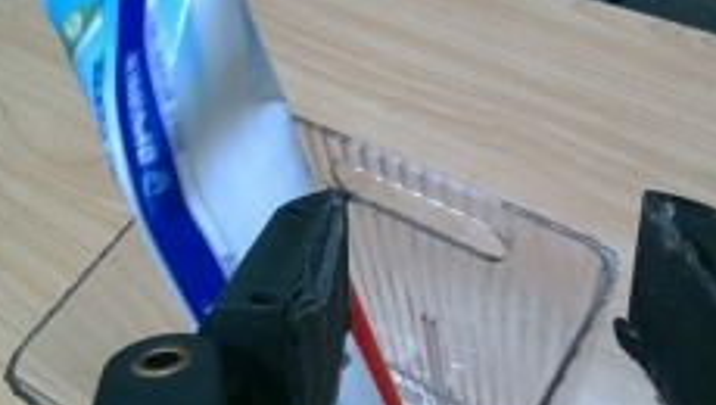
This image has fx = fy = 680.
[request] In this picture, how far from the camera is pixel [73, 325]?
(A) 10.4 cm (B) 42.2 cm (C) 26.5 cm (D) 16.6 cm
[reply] D
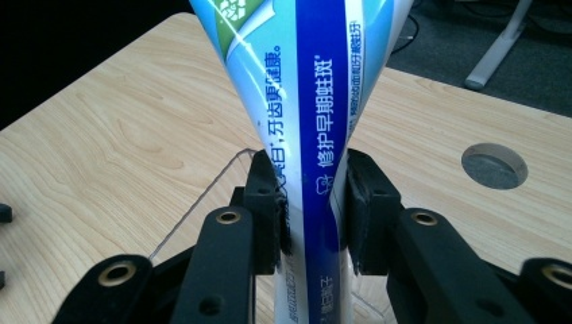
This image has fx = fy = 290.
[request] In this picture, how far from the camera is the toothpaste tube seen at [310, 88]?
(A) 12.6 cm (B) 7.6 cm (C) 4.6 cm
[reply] B
